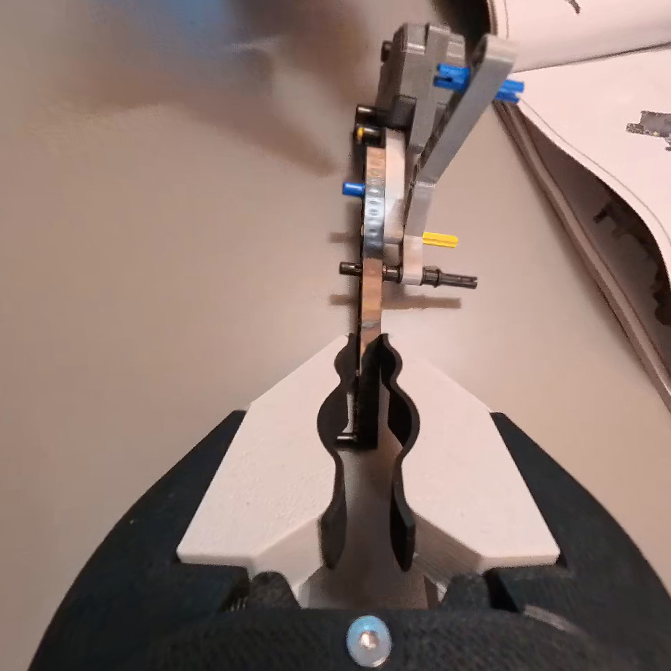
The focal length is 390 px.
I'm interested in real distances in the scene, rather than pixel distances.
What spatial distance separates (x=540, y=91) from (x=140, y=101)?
19.6 centimetres

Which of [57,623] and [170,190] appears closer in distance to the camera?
[57,623]

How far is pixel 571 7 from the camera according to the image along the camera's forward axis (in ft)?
0.66

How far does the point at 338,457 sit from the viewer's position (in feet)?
0.45

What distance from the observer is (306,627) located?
0.05 metres

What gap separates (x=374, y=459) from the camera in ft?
0.46

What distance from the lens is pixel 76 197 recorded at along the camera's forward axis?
0.582 ft

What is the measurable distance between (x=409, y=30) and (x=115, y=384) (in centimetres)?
16.5

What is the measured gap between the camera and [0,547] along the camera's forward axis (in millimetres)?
128

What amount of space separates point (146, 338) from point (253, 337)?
1.56 inches

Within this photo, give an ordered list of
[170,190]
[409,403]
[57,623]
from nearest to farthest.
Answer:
[57,623], [409,403], [170,190]

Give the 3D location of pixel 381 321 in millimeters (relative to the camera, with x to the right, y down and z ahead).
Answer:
(18, -4, 147)

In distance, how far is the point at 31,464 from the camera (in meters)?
0.14

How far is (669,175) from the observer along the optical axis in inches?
6.21

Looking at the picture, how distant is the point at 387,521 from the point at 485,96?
0.13 m

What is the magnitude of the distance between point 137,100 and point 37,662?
215mm

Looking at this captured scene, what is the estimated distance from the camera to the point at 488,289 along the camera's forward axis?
0.17 m

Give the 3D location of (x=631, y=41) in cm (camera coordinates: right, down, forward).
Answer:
(16.4, -15.9, 21.5)

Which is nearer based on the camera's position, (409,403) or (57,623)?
(57,623)

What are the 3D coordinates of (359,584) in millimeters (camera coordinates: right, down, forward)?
(9, 86, 124)

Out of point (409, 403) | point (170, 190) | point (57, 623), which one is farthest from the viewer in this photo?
point (170, 190)

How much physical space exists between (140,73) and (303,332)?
15.0cm
